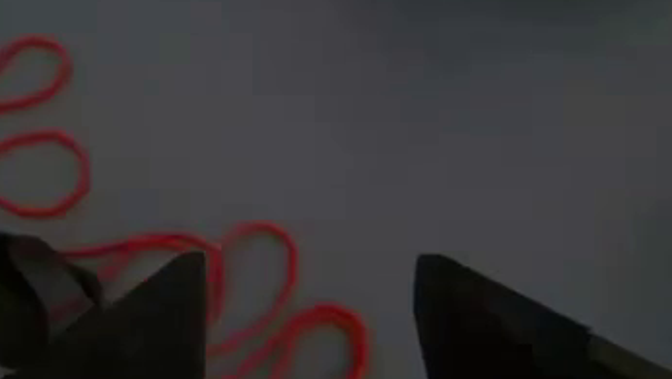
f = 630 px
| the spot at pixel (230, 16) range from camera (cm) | 26.9 |
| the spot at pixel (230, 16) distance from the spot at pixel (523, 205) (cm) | 14.3 |
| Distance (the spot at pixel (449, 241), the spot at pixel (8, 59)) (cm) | 18.8 |
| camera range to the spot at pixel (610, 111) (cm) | 28.3 |
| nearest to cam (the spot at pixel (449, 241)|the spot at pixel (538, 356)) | spot at pixel (538, 356) |
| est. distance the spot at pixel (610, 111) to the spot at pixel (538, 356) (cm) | 23.6 |
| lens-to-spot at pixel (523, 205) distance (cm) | 25.6 |
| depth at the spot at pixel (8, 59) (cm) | 24.1 |
